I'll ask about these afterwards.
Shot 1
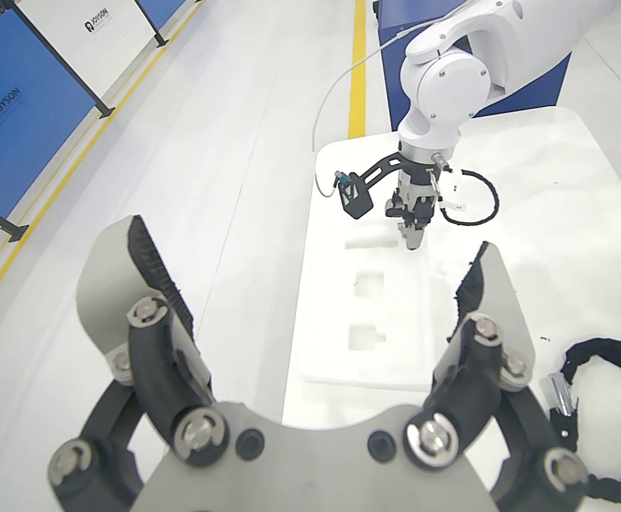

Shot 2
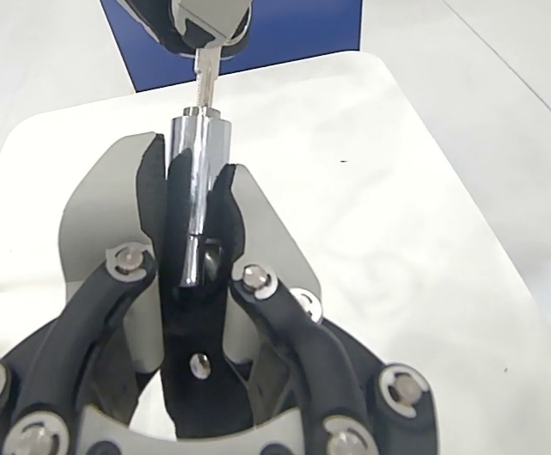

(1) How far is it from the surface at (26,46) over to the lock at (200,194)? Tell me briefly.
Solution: ~250.0 cm
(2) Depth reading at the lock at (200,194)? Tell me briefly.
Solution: Depth: 11.6 cm.
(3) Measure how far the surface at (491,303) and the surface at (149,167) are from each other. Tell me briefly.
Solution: ~36.0 cm
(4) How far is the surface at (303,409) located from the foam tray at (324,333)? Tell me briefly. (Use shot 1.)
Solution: Straight line: 11.5 cm.
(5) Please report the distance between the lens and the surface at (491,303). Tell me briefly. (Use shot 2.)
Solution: Maybe 39.0 cm.
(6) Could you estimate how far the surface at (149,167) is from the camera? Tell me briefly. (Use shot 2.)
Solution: Close to 11.1 cm.
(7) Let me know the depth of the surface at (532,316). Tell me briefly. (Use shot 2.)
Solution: Approximately 38.1 cm.
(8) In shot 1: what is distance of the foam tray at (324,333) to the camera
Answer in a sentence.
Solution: The depth is 51.5 cm.
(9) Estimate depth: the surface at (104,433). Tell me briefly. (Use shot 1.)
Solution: 7.6 cm or so.
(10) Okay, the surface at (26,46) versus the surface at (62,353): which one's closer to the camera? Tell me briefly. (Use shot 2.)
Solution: The surface at (62,353), by the look of it.
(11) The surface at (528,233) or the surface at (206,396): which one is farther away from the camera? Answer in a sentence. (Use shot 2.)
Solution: That would be the surface at (528,233).
